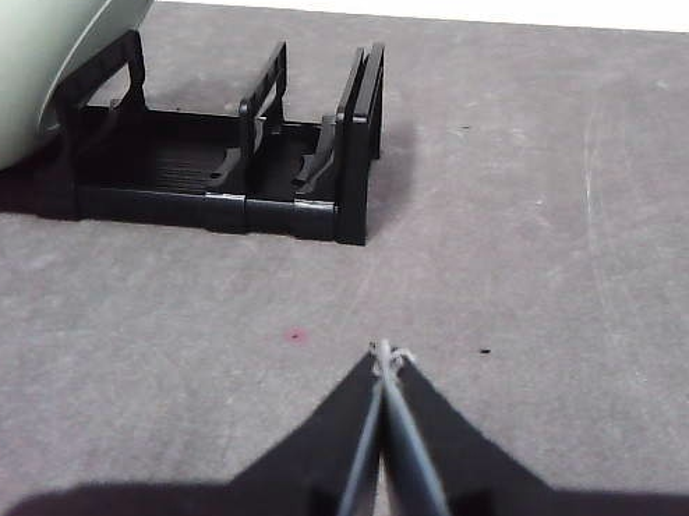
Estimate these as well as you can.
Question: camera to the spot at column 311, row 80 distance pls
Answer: about 55.9 cm

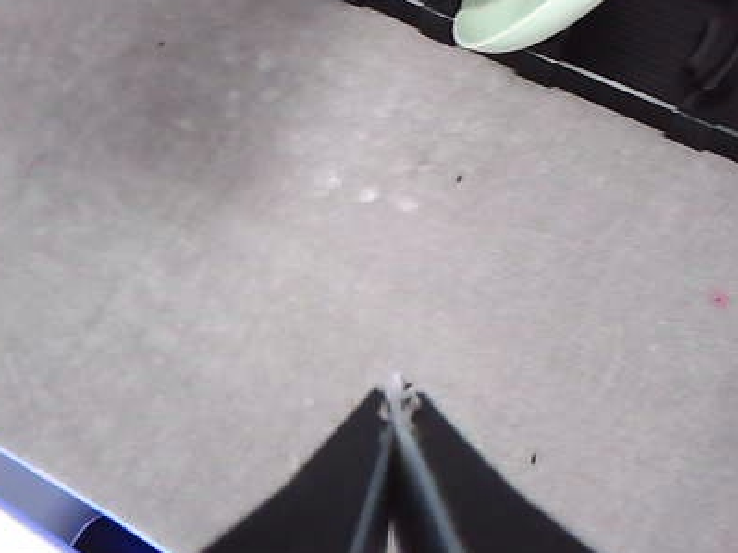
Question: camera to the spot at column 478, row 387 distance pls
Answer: about 45.1 cm

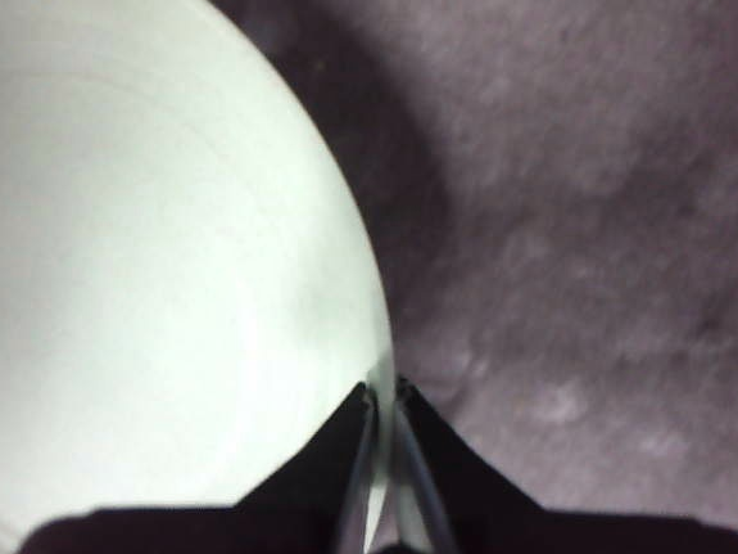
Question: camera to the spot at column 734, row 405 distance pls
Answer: about 13.1 cm

